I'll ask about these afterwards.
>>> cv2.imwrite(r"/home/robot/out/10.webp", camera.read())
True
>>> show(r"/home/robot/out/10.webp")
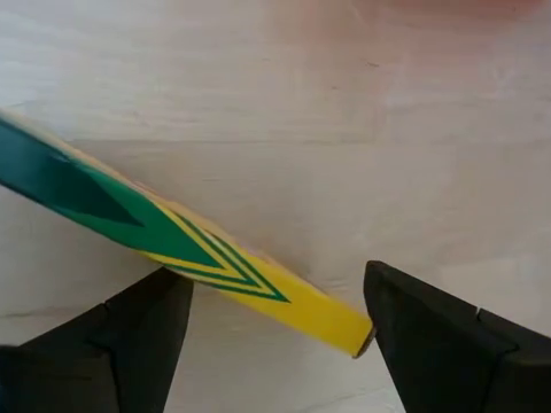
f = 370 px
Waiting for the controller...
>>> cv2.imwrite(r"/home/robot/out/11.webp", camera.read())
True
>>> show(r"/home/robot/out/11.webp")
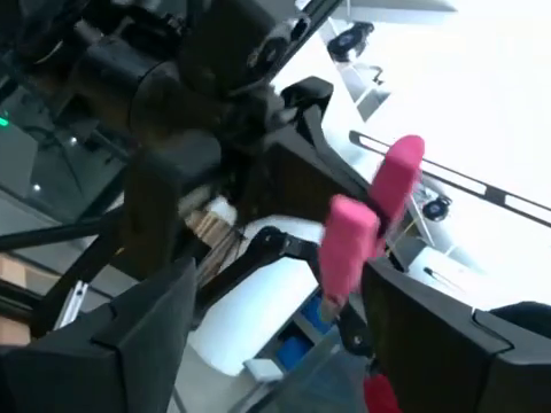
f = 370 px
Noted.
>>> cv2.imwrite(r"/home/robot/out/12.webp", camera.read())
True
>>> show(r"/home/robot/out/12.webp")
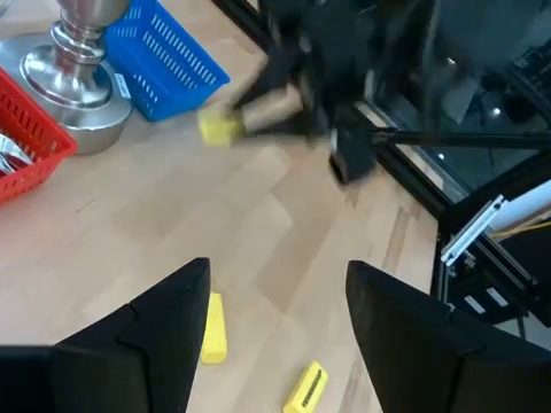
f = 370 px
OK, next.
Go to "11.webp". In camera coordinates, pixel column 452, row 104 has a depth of 275.4 centimetres.
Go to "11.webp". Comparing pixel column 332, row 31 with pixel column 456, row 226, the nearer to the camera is pixel column 332, row 31.
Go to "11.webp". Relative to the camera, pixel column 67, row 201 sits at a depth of 330.4 centimetres.
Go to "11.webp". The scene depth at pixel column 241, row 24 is 18.4 centimetres.
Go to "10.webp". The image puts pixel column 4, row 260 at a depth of 9.2 centimetres.
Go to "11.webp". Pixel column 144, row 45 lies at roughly 24.3 centimetres from the camera.
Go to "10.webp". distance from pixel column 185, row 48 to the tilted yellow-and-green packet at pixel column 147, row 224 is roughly 5.9 centimetres
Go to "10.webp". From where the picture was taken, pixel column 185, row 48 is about 10.6 centimetres away.
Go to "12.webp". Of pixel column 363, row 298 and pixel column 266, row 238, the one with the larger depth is pixel column 266, row 238.
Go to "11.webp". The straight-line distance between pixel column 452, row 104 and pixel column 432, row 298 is 302.8 centimetres.
